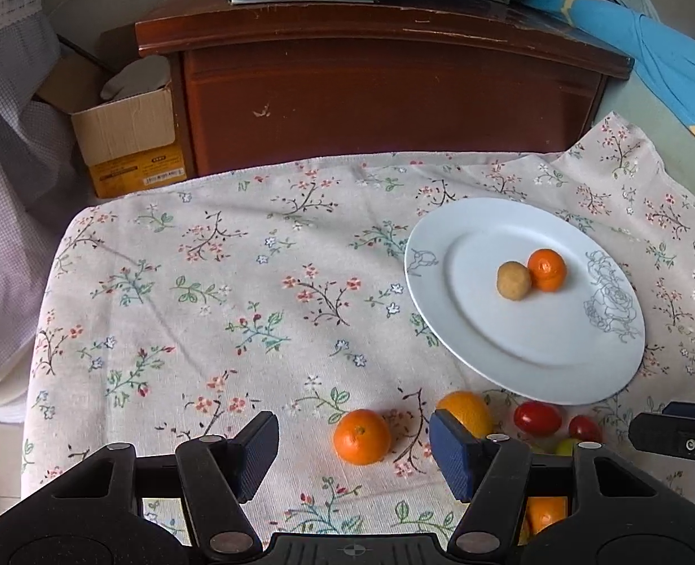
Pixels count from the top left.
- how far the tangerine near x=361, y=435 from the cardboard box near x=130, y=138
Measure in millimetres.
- About 423 millimetres
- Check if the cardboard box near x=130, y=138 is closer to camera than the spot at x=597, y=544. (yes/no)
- No
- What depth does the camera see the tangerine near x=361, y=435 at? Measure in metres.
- About 0.199 metres
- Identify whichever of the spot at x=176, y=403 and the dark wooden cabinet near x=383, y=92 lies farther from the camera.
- The dark wooden cabinet near x=383, y=92
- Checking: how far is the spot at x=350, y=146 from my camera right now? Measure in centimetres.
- About 38.7 centimetres
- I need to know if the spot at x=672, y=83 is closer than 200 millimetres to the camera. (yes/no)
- No
